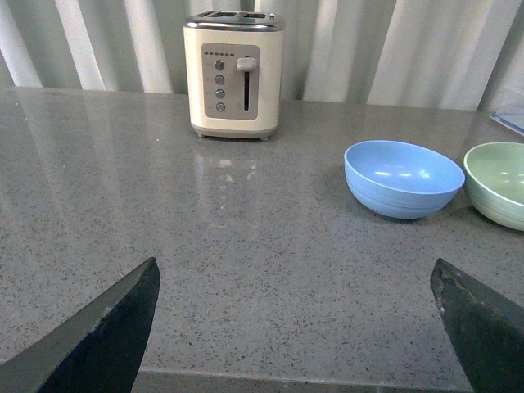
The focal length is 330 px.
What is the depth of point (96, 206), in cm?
38.4
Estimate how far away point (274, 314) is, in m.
0.265
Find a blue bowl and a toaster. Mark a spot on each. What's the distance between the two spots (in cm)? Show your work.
Blue bowl: pixel (399, 179), depth ~ 43.3 cm
Toaster: pixel (233, 47), depth ~ 46.6 cm
Difference in the image plane ~ 29.4 cm
Depth difference = 46.6 - 43.3 = 3.3 cm
Distance = sqrt(difference in the image plane**2 + depth difference**2) = sqrt(29.4**2 + 3.3**2) = 29.6 cm
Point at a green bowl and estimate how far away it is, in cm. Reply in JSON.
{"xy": [504, 183], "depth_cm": 43.6}
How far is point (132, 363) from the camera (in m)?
0.084
